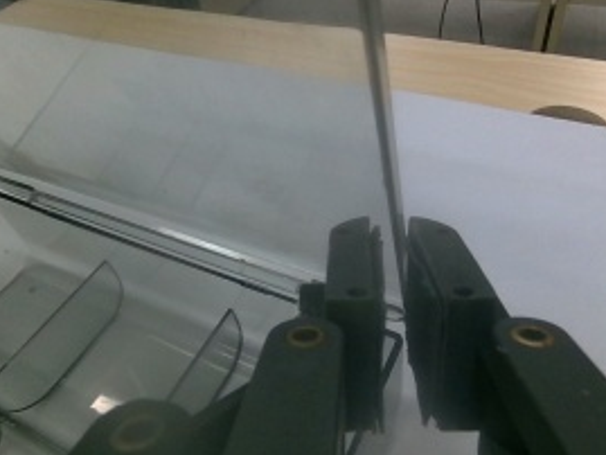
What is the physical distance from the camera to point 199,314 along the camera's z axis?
0.197m

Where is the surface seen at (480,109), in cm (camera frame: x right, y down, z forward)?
(9.8, -6.5, 26.1)

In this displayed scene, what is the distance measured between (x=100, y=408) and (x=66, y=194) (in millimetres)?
80

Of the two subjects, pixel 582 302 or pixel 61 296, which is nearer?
pixel 582 302

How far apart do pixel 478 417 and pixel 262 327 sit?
4.66 inches

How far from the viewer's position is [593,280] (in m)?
0.179

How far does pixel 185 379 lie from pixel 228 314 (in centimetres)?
2.9

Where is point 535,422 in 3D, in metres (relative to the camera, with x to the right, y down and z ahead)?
(0.027, 0.022, 0.054)

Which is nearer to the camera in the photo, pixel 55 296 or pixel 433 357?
pixel 433 357

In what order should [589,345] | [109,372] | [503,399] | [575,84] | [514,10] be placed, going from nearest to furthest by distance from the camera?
[503,399] < [589,345] < [109,372] < [575,84] < [514,10]

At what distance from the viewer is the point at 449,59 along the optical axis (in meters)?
0.339

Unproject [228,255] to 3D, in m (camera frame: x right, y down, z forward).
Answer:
(-0.024, 0.009, 0.164)

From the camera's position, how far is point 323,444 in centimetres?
5.1

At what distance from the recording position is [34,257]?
235mm

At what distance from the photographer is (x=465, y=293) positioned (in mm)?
75

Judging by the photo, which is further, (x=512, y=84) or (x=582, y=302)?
(x=512, y=84)

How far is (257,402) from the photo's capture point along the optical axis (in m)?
0.058

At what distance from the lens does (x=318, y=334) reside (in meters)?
0.069

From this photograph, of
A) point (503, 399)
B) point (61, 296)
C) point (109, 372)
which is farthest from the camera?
point (61, 296)

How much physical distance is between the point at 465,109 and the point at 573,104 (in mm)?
81

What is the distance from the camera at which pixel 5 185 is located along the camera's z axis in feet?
0.666

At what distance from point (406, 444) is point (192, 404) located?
74mm

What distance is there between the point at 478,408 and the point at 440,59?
0.312 meters
